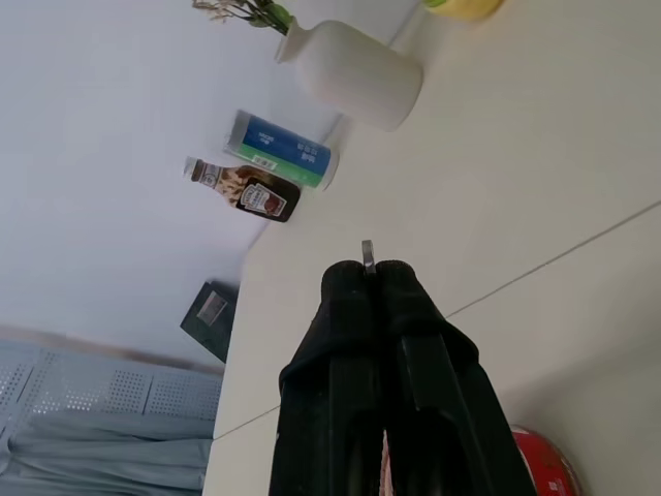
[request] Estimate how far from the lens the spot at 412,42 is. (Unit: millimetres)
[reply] 456 millimetres
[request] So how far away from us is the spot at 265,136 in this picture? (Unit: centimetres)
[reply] 51.4 centimetres
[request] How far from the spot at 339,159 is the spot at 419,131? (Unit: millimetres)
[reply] 187 millimetres
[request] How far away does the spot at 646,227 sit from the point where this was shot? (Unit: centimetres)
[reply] 17.4 centimetres
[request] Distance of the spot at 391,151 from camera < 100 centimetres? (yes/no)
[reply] Yes
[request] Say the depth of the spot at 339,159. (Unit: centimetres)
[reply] 55.3 centimetres
